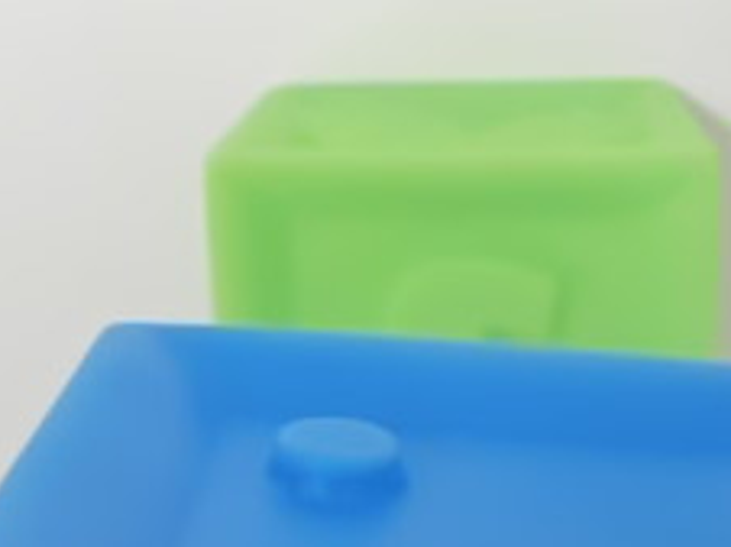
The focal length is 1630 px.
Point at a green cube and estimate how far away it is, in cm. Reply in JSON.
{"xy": [532, 212], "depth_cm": 16.6}
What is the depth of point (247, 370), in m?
0.101
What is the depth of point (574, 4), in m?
0.211
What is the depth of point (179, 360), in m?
0.101
